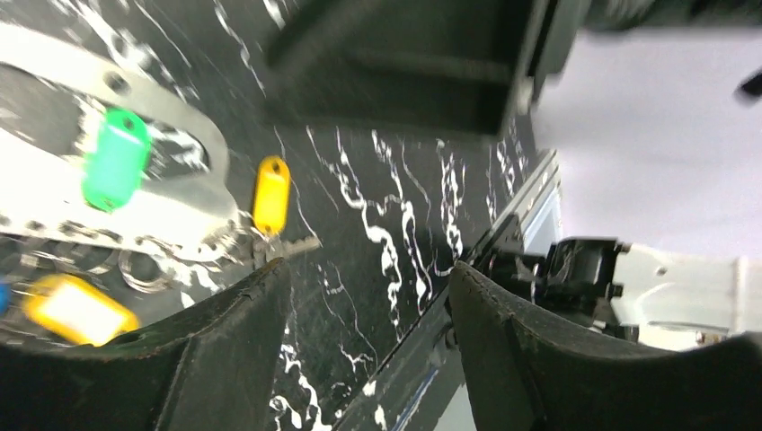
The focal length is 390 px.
In this image, the depth of the green key is roughly 177 mm.
The photo places the small yellow tag at (67, 305) at a depth of 166 mm.
